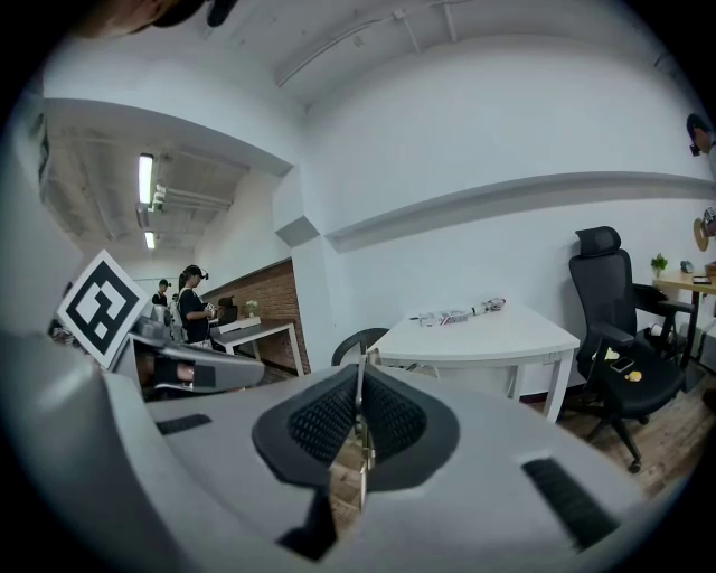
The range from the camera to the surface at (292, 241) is 1.47 m.
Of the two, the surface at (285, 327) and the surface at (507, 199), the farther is the surface at (285, 327).
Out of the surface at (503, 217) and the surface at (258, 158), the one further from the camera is the surface at (258, 158).
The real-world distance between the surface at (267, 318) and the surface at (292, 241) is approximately 1.33 m.
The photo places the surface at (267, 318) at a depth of 2.20 m.
